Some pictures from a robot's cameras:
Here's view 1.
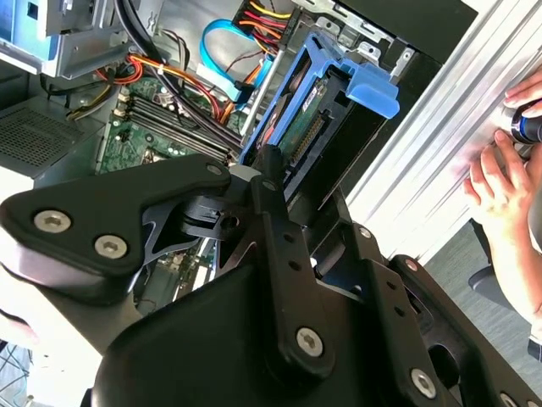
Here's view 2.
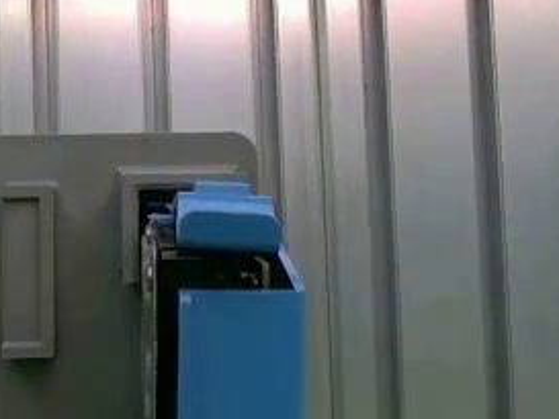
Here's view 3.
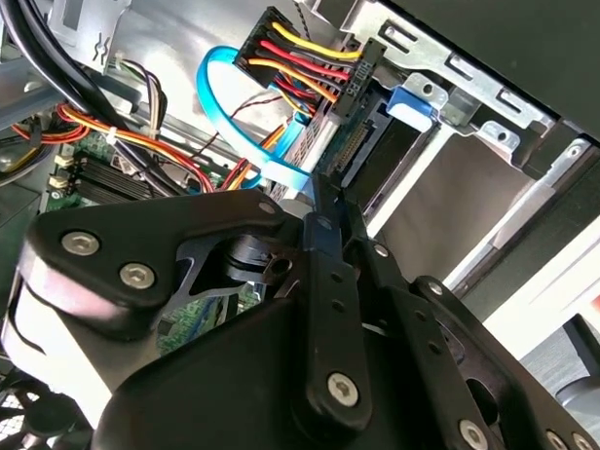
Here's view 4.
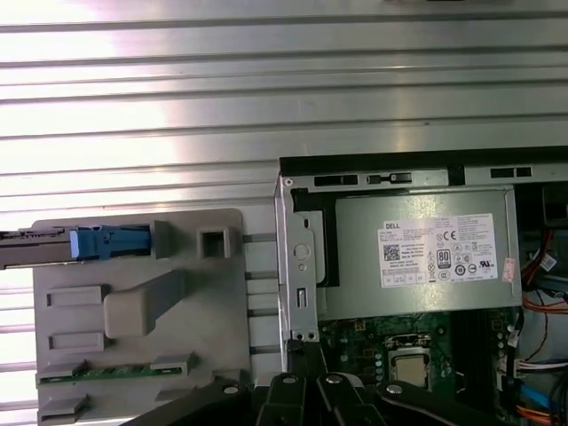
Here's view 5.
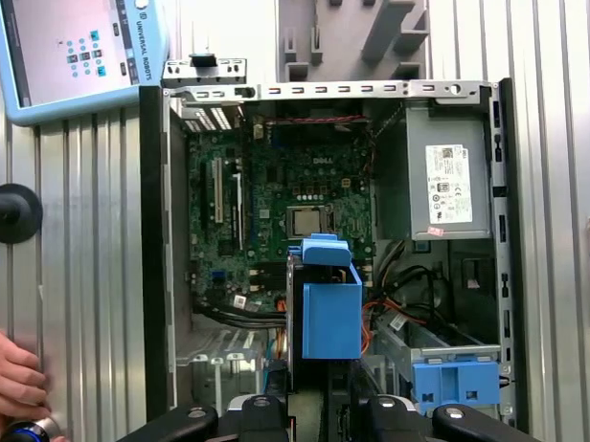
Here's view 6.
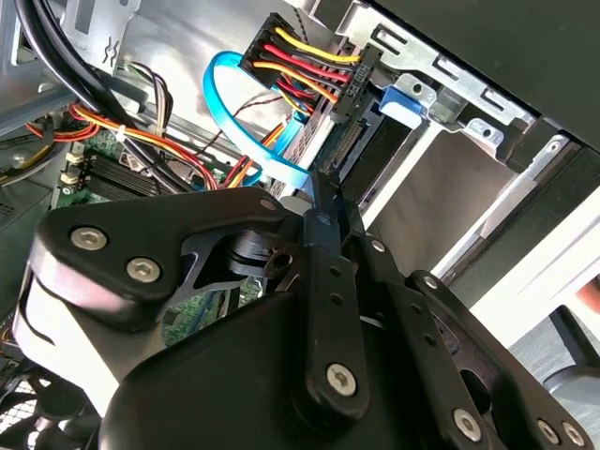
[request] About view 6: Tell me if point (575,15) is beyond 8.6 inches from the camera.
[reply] No.
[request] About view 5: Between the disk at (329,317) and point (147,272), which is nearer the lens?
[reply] The disk at (329,317) is closer.
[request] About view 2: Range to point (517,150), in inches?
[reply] The depth is 12 inches.
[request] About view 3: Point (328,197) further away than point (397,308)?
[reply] Yes.
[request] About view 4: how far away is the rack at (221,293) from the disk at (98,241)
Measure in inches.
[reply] 6 inches
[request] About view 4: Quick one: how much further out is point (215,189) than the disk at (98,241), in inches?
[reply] It's 6 inches farther away.
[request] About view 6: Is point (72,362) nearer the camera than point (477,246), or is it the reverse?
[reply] Pretty sure it's point (72,362).
